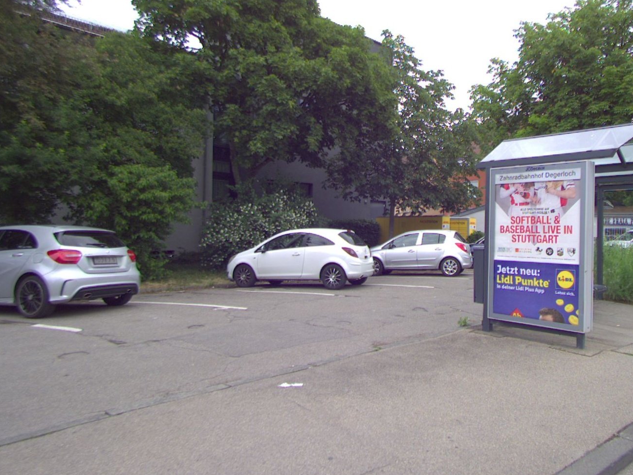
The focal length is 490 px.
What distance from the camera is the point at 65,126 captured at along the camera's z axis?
10708 mm

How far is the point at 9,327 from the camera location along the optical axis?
7.09m

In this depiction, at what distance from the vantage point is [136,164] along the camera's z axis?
41.1 feet

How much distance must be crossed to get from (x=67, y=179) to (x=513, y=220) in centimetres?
945

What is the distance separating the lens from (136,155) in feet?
41.0

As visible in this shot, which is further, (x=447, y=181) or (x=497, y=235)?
(x=447, y=181)

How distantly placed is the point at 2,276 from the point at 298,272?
595cm

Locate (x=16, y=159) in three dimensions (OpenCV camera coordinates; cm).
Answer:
(-611, -155, 1053)

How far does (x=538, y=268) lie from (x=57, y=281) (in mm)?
6931

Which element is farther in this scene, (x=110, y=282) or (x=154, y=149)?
(x=154, y=149)

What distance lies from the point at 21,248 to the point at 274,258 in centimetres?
554

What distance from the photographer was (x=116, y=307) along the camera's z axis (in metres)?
8.82

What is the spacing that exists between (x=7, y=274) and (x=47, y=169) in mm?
3519

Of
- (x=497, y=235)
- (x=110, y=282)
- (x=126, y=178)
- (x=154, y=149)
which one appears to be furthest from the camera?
(x=154, y=149)

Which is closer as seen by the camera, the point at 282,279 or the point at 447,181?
the point at 282,279

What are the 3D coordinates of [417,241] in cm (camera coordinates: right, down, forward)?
(326, 14, 1530)

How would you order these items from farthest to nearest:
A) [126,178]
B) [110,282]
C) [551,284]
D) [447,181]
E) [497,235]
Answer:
[447,181], [126,178], [110,282], [497,235], [551,284]

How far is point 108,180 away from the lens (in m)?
11.8

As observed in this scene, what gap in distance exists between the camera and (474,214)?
2298 centimetres

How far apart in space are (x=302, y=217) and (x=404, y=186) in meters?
5.40

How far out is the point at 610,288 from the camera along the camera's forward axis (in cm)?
961

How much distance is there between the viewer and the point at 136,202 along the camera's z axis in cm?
1225

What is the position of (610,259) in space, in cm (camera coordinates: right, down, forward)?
(611, 44, 959)
